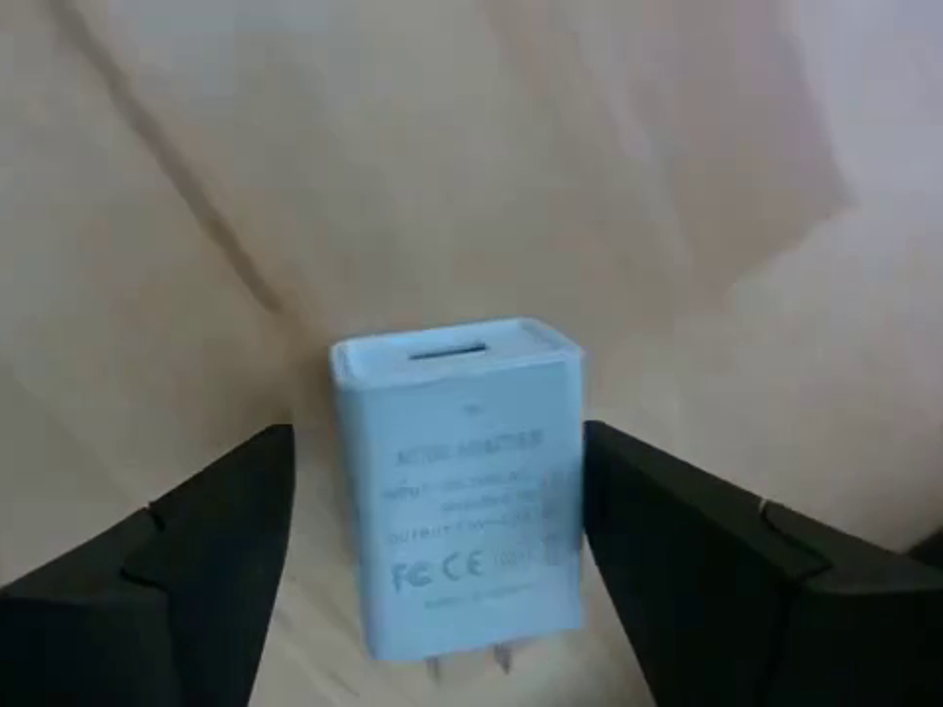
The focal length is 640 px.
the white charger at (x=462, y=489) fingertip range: 21 millimetres.
